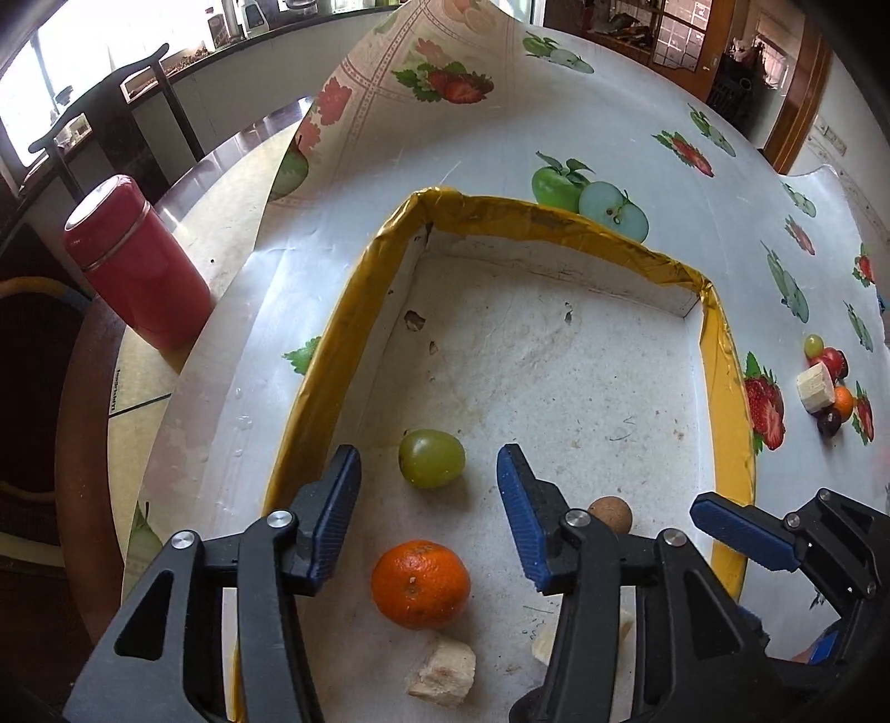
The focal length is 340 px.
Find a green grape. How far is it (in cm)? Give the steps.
Pixel: (431, 455)
Edge pixels: (398, 459), (465, 459)
Span in the image = 465 - 398 = 67 px
Actual span ~ 2.6 cm
Depth = focal length * actual span / span in the image = 340 * 2.6 / 67 = 13.2 cm
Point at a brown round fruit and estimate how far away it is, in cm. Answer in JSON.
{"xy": [610, 510], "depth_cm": 11.4}
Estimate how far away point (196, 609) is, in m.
0.047
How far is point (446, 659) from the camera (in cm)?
8.7
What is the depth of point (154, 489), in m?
0.114
